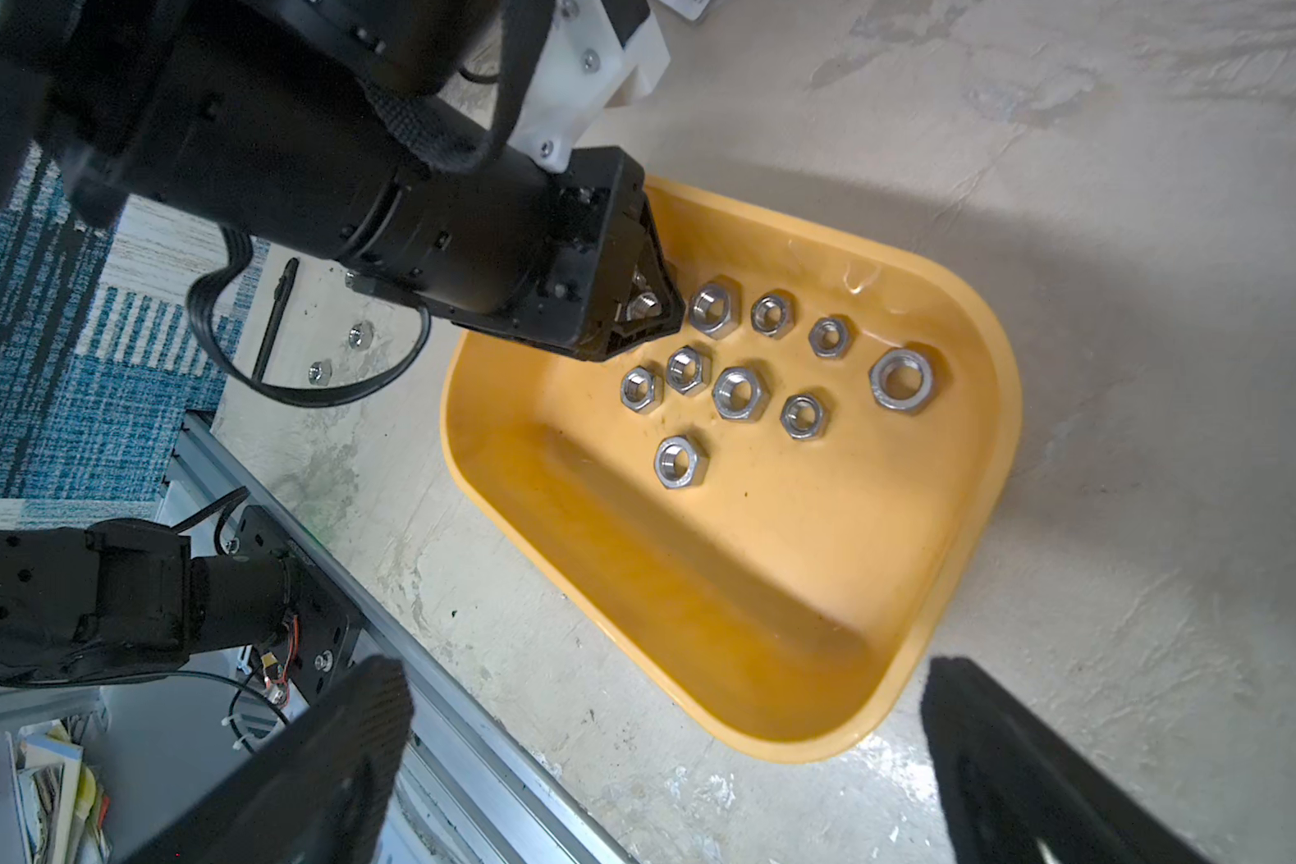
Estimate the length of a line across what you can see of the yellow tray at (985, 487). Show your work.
Actual size ≈ 17.4 cm
Edge pixels: (587, 616), (932, 262)
Size in pixels = sqrt((932 - 587)^2 + (616 - 262)^2) = 494 px
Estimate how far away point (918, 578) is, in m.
0.218
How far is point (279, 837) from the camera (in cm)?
6.7
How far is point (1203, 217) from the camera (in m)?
0.195
